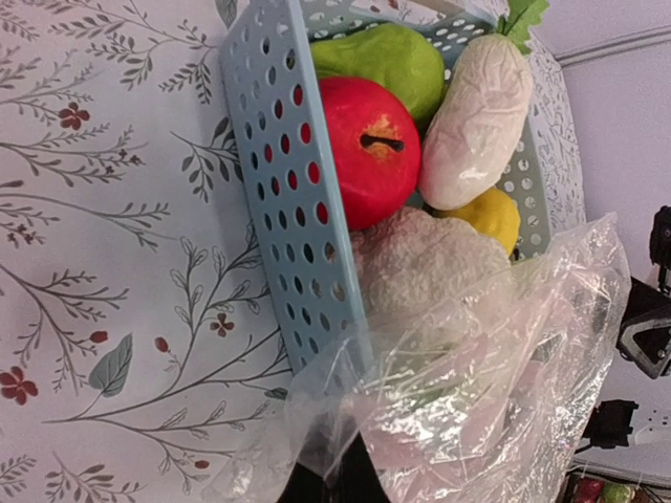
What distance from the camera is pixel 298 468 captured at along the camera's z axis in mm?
65

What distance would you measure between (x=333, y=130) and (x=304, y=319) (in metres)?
0.083

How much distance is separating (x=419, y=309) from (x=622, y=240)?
0.778m

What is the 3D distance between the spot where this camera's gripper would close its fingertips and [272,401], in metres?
0.108

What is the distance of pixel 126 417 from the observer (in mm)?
140

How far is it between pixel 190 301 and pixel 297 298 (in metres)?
0.054

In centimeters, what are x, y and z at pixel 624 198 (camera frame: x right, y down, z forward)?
(65.1, -10.7, 60.8)

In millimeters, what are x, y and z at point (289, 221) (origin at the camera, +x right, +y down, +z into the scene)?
(-17, -10, 146)

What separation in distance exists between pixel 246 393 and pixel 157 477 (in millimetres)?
70

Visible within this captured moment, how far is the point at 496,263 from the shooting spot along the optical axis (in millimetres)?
162

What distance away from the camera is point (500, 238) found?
0.730ft

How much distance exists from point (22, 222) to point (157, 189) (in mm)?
68

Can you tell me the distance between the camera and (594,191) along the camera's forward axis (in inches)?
26.14

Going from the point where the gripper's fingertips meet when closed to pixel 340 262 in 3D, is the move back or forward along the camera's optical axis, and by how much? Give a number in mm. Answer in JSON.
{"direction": "forward", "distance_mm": 27}

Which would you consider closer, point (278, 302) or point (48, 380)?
point (48, 380)

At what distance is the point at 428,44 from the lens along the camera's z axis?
17.8 cm

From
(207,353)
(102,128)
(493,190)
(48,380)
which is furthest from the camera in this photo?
(493,190)

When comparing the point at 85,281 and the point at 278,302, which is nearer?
the point at 85,281

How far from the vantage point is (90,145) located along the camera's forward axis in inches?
5.35

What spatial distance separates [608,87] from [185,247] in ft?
2.999

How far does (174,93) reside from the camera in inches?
6.32

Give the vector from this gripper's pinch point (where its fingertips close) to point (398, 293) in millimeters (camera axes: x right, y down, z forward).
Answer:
(27, -32, 52)

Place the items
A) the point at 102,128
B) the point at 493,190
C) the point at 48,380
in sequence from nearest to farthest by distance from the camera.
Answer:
the point at 48,380 → the point at 102,128 → the point at 493,190

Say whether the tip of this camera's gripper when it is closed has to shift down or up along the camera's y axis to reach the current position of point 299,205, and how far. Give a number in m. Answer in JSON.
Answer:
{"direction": "up", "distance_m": 0.067}

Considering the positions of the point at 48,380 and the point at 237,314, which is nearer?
the point at 48,380

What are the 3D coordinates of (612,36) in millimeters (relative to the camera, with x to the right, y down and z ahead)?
(627, -471, 529)

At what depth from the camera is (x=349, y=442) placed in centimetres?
7.5
